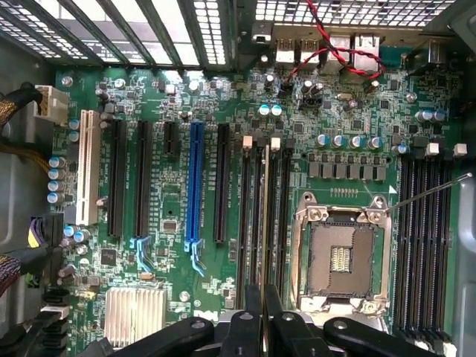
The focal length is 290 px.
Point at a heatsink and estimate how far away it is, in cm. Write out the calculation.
Pixel: (134, 316)
Endpoints: (104, 317), (165, 319)
Apparent size = √((165 − 104)² + (319 − 317)²) = 61 px
True size ≈ 4.6 cm
Distance = focal length × true size ÷ apparent size = 290 × 4.6 ÷ 61 = 21.9 cm
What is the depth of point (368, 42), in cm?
19.8
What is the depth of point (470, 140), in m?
0.222
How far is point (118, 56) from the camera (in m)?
0.215
